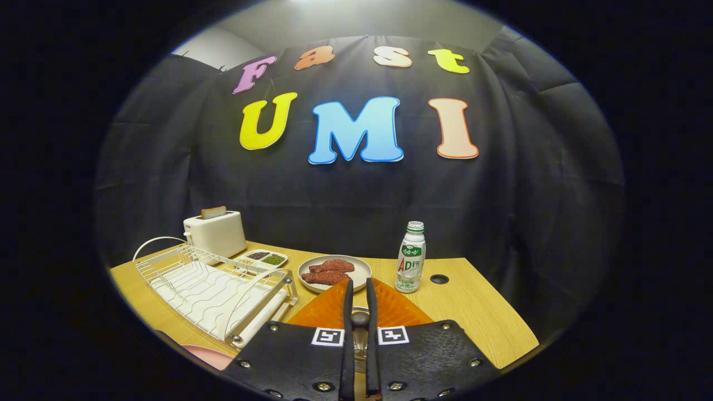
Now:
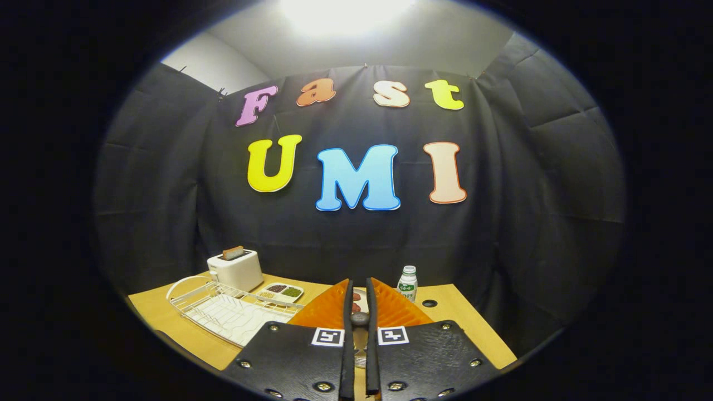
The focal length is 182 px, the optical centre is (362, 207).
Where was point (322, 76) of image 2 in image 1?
[322, 45]
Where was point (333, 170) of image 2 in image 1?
[329, 121]
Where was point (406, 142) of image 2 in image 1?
[409, 96]
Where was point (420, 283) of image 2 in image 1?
[428, 252]
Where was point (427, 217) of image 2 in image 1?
[434, 173]
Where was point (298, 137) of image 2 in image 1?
[294, 94]
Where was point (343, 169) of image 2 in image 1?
[340, 120]
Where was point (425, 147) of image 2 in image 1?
[431, 101]
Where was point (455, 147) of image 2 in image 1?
[463, 104]
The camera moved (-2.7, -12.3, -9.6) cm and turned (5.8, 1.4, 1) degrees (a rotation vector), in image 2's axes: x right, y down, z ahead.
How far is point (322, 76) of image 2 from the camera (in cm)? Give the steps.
Match in image 1: (322, 45)
Lens distortion: too large to triangulate
Depth by eye ≈ 76.7 cm
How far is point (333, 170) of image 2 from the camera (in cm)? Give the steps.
Match in image 1: (329, 121)
Lens distortion: too large to triangulate
Depth by eye ≈ 73.9 cm
